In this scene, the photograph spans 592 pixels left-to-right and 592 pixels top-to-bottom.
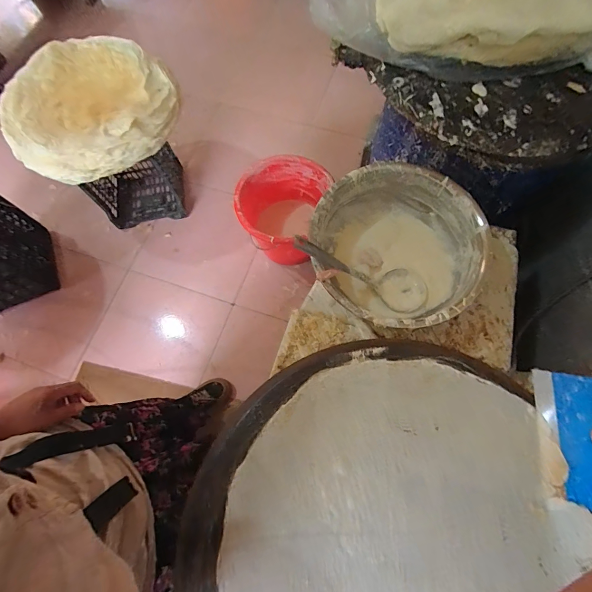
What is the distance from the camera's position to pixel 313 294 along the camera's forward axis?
2.695 feet

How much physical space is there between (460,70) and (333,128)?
1.138 meters

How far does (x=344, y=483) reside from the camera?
0.433 m

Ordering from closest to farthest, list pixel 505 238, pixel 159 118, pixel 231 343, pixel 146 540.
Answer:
pixel 146 540 → pixel 505 238 → pixel 159 118 → pixel 231 343

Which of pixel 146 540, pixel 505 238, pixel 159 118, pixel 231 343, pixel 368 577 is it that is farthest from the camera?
pixel 231 343

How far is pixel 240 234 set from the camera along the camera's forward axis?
154.3 centimetres

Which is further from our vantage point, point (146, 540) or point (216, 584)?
point (146, 540)

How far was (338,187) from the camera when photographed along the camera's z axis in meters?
0.789

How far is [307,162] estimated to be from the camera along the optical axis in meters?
1.262

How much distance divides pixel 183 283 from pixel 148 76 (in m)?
0.775

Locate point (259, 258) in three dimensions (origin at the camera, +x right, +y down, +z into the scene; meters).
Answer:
(-0.158, -0.166, 1.502)

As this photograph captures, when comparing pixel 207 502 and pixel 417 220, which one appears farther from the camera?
pixel 417 220

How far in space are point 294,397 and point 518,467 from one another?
0.989 feet

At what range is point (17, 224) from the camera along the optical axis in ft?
4.582

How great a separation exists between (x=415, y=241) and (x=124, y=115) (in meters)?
0.948

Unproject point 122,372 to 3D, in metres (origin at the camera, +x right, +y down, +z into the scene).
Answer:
(-0.673, 0.295, 1.353)

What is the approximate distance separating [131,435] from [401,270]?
66.9cm

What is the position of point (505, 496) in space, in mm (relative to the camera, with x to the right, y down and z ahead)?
(263, 250, 422)

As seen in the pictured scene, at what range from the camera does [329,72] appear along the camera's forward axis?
1.614m

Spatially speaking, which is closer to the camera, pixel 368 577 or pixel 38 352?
pixel 368 577

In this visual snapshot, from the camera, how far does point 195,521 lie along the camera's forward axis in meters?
0.437

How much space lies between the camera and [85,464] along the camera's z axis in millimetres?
489

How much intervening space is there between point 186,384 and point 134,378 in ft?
0.642
